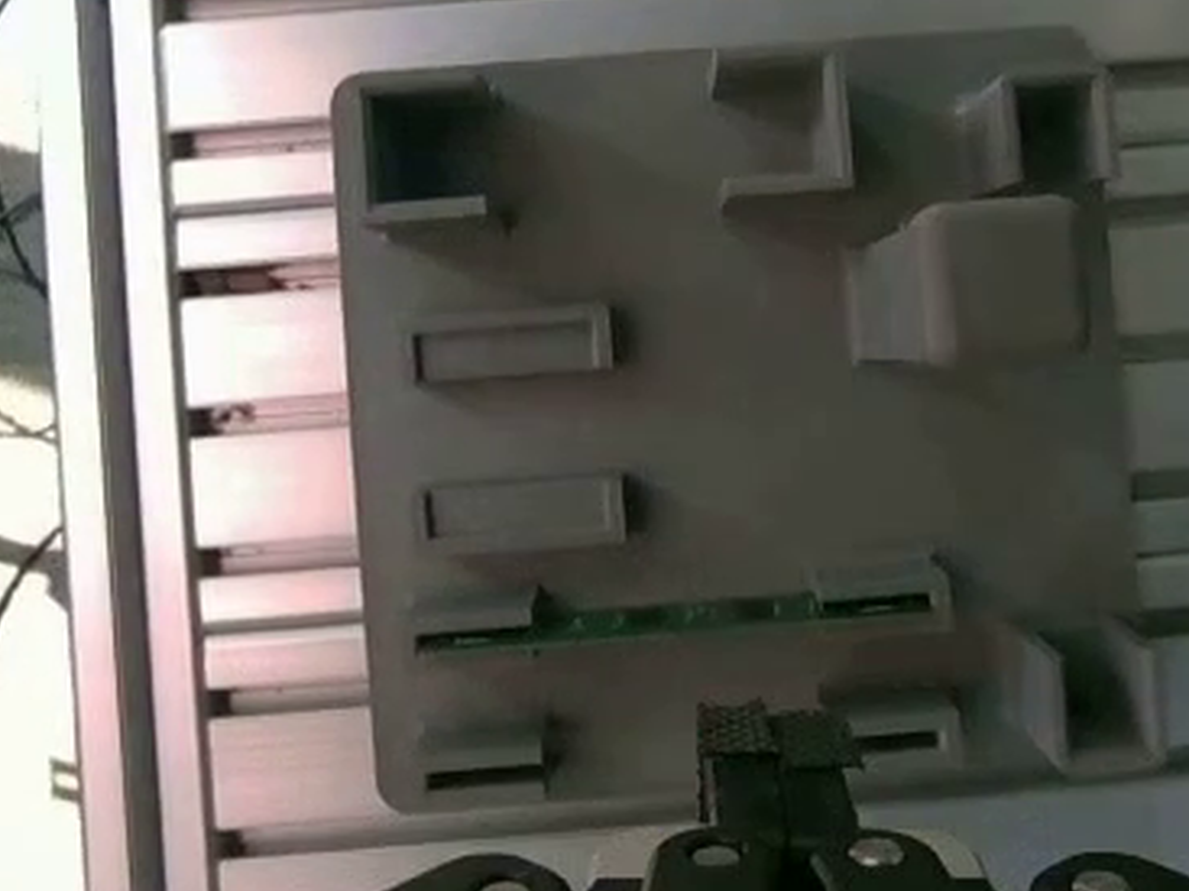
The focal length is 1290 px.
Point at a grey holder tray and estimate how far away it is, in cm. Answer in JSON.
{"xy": [730, 338], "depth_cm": 36.0}
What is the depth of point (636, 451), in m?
0.36
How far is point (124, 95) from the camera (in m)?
0.37
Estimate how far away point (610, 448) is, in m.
0.36
